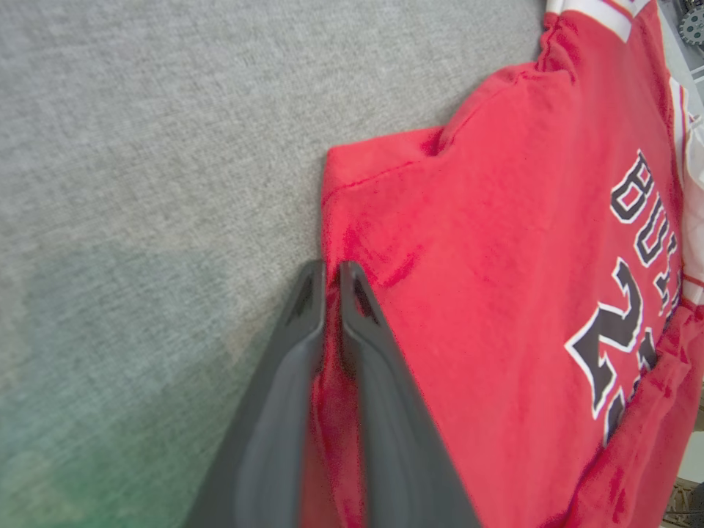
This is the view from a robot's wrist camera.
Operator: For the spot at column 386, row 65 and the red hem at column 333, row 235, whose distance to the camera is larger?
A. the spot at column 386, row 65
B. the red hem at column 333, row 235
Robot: A. the spot at column 386, row 65
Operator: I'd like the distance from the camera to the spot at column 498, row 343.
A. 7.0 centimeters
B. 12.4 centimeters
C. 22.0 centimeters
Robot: B. 12.4 centimeters
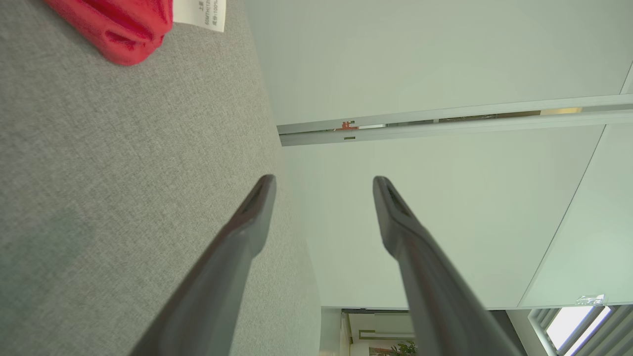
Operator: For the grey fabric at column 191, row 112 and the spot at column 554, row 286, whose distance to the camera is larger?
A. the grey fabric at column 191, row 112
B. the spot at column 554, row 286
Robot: B. the spot at column 554, row 286
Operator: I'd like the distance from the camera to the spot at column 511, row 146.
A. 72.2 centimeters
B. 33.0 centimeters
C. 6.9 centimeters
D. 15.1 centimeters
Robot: A. 72.2 centimeters
